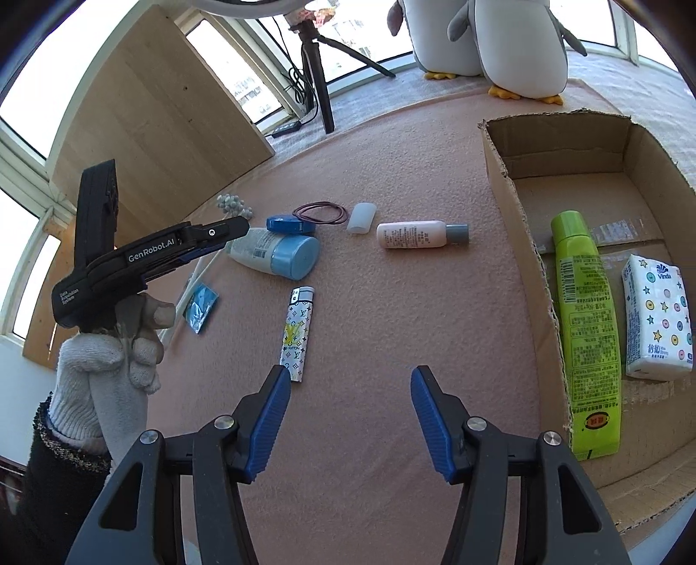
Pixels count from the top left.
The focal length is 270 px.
The distance from the camera to the patterned lighter seen at column 296, row 334 is 0.215 metres.
As the crow flies, the patterned lighter seen at column 296, row 334 to the small white cap seen at column 363, row 212 is 0.122 metres.
To grasp the light-blue cap seen at column 296, row 254, the gripper must open about 0.041 metres.
